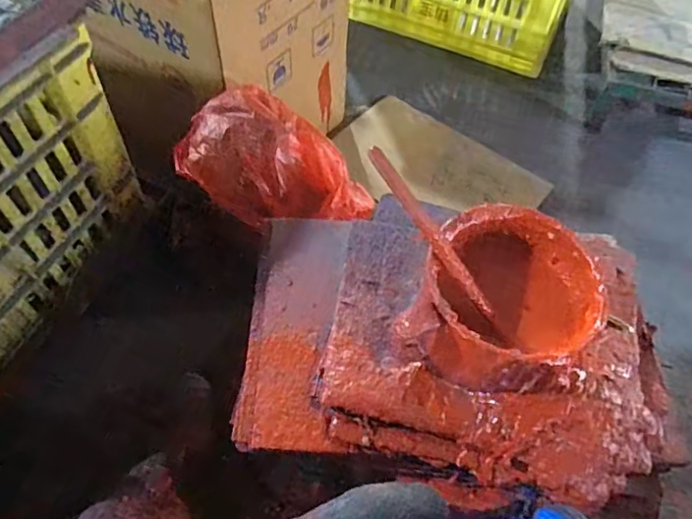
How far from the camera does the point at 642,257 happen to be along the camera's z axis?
1.068 metres

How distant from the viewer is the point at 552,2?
106.4 centimetres

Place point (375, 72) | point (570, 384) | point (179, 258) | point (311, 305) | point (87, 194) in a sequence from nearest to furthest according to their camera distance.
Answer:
1. point (570, 384)
2. point (311, 305)
3. point (87, 194)
4. point (179, 258)
5. point (375, 72)

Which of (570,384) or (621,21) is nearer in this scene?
(570,384)

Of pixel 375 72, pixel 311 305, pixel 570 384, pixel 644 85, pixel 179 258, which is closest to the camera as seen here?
pixel 570 384

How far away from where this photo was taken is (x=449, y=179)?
103.8 cm

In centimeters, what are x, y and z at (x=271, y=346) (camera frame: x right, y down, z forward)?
(-7.1, 8.3, 52.5)

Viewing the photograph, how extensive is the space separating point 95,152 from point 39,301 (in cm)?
20.0

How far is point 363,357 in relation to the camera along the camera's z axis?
0.479 m

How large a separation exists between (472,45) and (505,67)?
8.8 cm

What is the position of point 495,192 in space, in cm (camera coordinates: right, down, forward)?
(27.8, -12.5, 102.5)

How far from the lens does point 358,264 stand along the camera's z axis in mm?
537

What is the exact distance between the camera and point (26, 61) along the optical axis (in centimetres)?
50.0

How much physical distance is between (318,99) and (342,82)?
7.8 centimetres

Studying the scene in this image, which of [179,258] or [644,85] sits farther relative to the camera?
[644,85]

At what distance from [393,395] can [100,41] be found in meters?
0.738

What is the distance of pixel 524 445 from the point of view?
0.435 m

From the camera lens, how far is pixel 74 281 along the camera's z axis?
73.5 cm

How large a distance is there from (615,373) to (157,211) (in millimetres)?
655

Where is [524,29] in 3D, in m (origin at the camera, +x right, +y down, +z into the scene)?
(0.370, -0.476, 1.145)

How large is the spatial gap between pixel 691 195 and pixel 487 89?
45.4 cm

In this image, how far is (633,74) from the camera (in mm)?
1038

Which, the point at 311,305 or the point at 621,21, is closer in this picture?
the point at 311,305
